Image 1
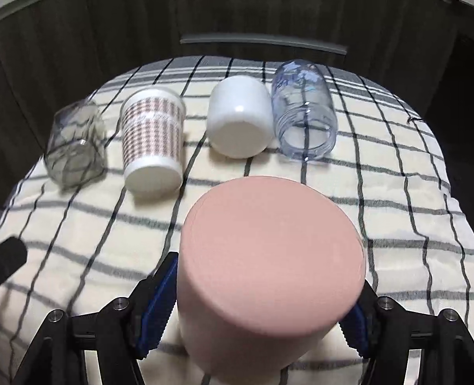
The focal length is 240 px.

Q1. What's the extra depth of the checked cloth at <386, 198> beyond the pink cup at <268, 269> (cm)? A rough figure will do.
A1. 15

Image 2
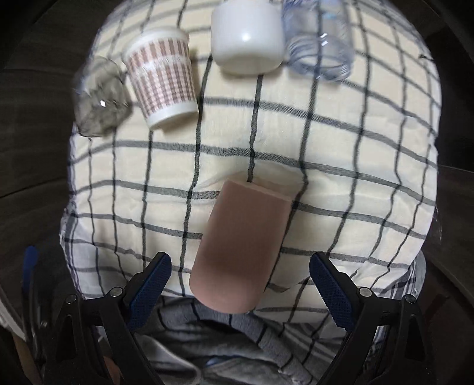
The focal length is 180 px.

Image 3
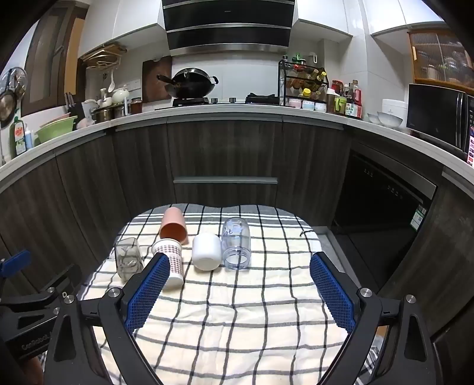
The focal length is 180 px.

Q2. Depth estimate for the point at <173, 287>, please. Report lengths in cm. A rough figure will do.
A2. 34

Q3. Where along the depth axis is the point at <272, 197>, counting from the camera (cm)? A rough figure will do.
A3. 104

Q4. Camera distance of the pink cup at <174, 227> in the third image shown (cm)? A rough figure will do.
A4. 43

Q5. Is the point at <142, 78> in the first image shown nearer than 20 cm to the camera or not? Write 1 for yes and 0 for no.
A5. 0

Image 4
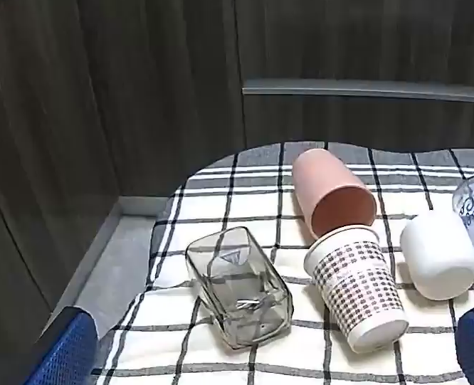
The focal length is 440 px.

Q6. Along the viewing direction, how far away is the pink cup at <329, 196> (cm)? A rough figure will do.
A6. 42

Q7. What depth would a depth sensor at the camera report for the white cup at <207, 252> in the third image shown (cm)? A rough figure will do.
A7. 36

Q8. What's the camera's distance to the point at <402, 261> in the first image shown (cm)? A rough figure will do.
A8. 16

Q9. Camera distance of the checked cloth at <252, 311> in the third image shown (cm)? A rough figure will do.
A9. 30

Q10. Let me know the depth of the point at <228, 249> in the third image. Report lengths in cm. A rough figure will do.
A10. 38

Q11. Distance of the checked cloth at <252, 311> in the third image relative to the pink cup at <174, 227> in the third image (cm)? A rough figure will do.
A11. 27

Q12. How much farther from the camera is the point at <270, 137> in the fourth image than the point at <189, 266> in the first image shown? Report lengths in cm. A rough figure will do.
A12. 99

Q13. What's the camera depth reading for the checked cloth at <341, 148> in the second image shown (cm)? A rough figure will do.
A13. 15

